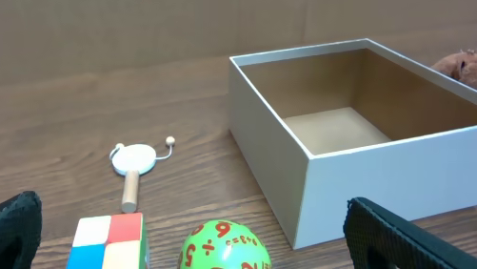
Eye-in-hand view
Q: Which of the two gets the smaller horizontal pixel coordinate, the tan suede-like soft toy at (471, 68) or the wooden handle at (132, 176)?
A) the tan suede-like soft toy
B) the wooden handle
A: B)
Q: Which is horizontally closer to the right edge of the image, the wooden handle at (132, 176) or the tan suede-like soft toy at (471, 68)?
A) the wooden handle
B) the tan suede-like soft toy
A: B)
Q: If a sonar at the camera pinged, whose echo would come back last, the small colour cube at (111, 241) or the tan suede-like soft toy at (471, 68)?
A) the small colour cube
B) the tan suede-like soft toy
A: B)
Q: With the camera held level facing north, which way from centre lies the small colour cube at (111, 241), east or west?
A) west
B) east
A: A)
